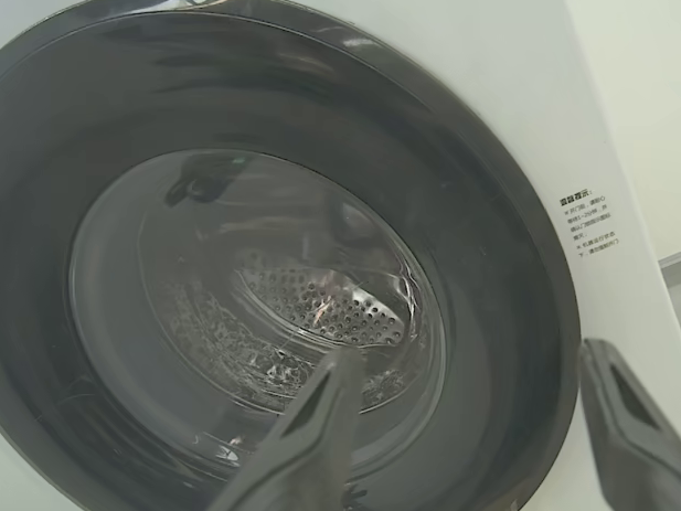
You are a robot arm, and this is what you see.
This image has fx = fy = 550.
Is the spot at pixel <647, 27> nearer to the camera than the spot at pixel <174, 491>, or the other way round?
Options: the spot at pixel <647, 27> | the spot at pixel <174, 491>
the spot at pixel <174, 491>
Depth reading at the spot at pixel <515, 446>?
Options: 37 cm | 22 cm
37 cm
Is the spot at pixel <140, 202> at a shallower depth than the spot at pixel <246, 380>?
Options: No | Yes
Yes
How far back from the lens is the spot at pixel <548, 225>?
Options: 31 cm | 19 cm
31 cm
